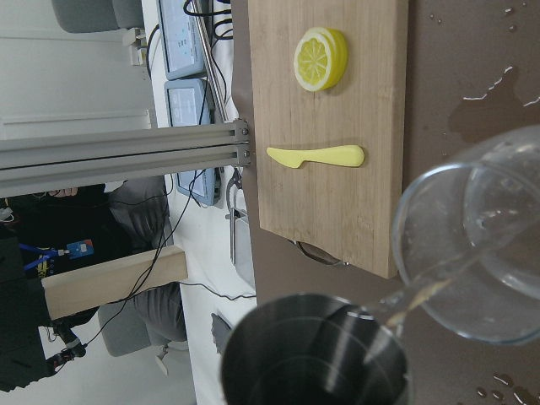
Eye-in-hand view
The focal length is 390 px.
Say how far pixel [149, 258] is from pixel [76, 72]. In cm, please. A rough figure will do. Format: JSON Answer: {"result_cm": 149}
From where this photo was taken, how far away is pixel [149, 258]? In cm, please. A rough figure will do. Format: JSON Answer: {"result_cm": 120}
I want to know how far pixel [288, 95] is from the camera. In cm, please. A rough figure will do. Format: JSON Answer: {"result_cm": 48}
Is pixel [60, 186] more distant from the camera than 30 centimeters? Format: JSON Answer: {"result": true}
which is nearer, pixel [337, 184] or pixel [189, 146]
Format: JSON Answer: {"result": "pixel [337, 184]"}
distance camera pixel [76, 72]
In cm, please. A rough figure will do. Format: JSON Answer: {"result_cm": 216}
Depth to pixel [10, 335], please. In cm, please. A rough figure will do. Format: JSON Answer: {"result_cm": 100}
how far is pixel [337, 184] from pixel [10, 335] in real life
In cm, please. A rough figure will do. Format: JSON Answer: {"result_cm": 100}
